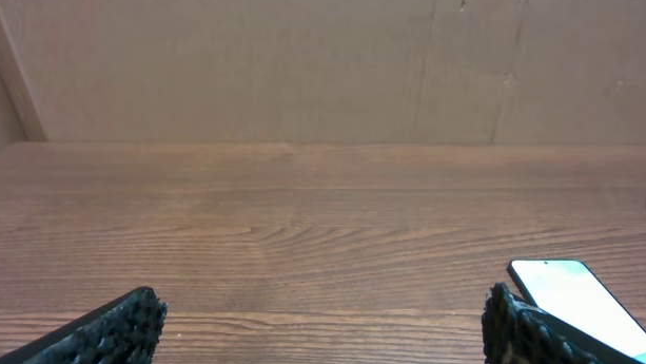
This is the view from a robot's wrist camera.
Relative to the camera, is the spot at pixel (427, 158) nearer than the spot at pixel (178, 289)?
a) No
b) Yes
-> a
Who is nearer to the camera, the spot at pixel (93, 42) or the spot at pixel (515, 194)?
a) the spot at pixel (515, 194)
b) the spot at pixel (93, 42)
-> a
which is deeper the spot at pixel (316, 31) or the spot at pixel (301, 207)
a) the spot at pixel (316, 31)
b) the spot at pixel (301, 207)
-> a
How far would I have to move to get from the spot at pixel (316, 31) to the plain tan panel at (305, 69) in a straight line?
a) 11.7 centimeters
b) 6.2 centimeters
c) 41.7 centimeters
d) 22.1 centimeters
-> b
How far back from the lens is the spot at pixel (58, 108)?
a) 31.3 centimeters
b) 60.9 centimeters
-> b
